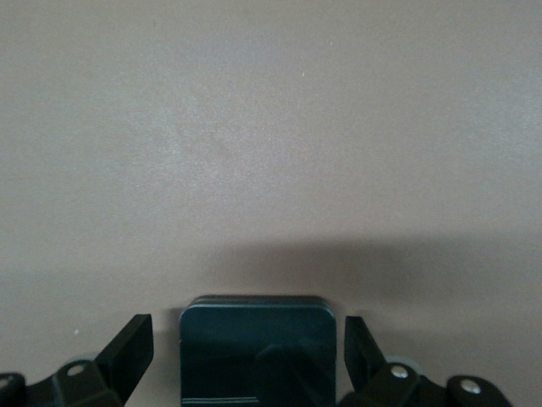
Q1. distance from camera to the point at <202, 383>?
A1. I'd say 15.0 cm.

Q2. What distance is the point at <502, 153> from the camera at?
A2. Estimated at 15.8 cm.

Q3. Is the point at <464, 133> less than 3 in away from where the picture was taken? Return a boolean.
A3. false

